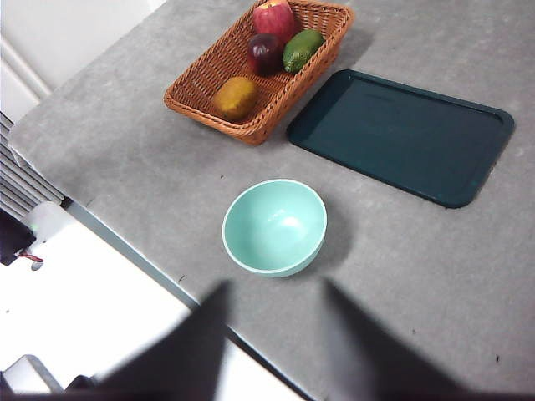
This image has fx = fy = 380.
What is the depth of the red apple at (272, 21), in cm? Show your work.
Real size ≈ 6.8 cm
Opposite edges: (253, 21), (294, 21)
Size in the image = 294 - 253 = 41 px
Distance from the camera = focal length * real size / size in the image = 380 * 6.8 / 41 = 63.0 cm
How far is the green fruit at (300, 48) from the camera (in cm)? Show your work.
Real size ≈ 7.3 cm
Opposite edges: (284, 65), (318, 31)
Size in the image = sqrt((318 - 284)^2 + (65 - 31)^2) = 48 px
Distance from the camera = focal length * real size / size in the image = 380 * 7.3 / 48 = 57.8 cm
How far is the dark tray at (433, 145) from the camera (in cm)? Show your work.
Real size ≈ 26.7 cm
Opposite edges: (315, 95), (492, 166)
Size in the image = sqrt((492 - 315)^2 + (166 - 95)^2) = 191 px
Distance from the camera = focal length * real size / size in the image = 380 * 26.7 / 191 = 53.1 cm
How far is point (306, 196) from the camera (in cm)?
43.1
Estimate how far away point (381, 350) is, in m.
0.082
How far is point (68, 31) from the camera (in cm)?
130.8
